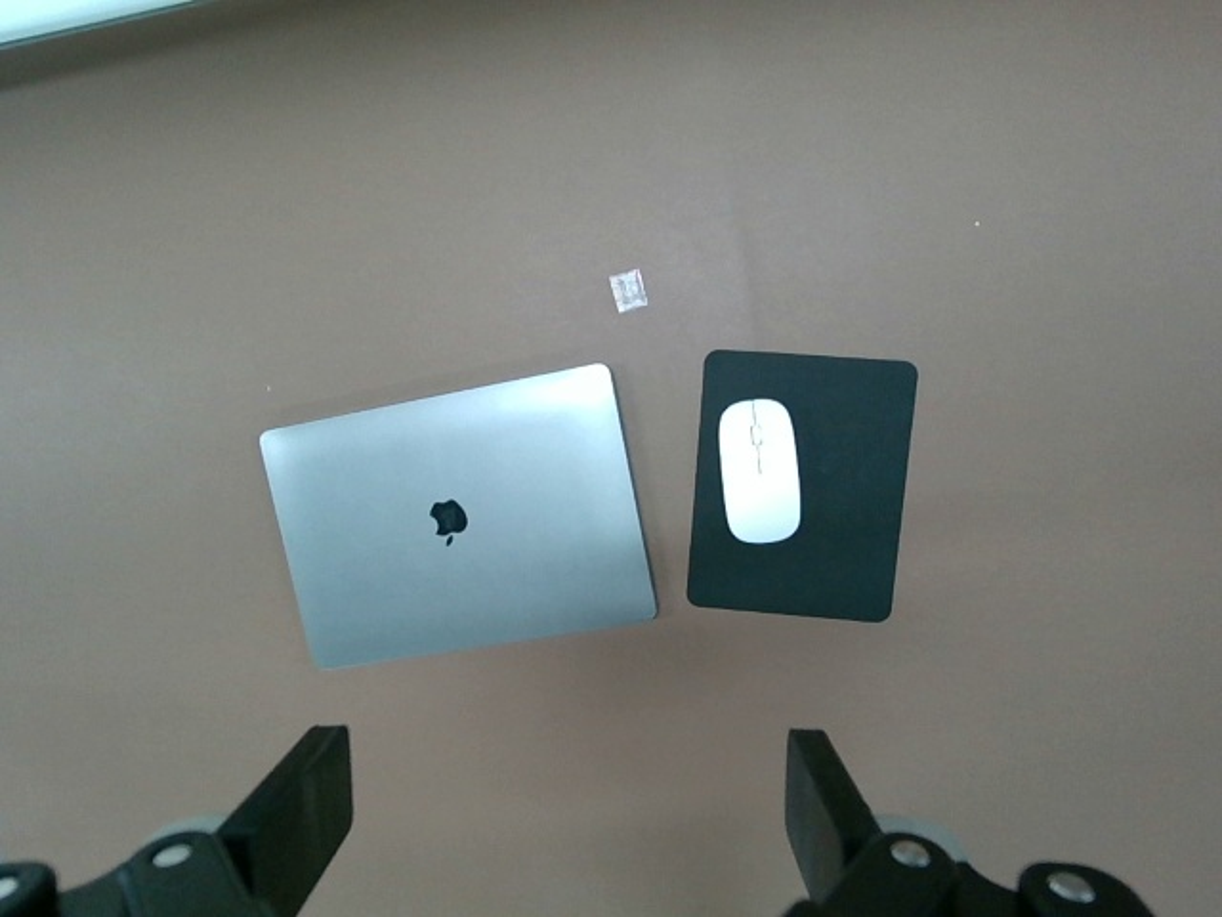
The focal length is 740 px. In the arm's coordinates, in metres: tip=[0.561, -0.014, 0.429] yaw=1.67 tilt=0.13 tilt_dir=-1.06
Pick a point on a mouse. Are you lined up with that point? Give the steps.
Mouse: at (760, 486)
Spot straight below the gripper: (671, 467)
Error right in the image ≈ 0.070 m
Error up in the image ≈ -0.014 m
Image right, in the arm's axes = (cos(yaw), sin(yaw)) = (cos(1.67), sin(1.67)) = (-0.099, 0.995)
Image up, in the arm's axes = (-sin(yaw), cos(yaw)) = (-0.995, -0.099)
Move = error right · image right + error up · image up = 0.070 · (-0.099, 0.995) + (-0.014) · (-0.995, -0.099) = (0.007, 0.071) m
Goal = tip + move = (0.561, -0.014) + (0.007, 0.071) = (0.568, 0.057) m
Distance to move = √(0.007² + 0.071²) = 0.071 m
Lined up (within 0.02 m)? 0.071 ≥ 0.02, so no
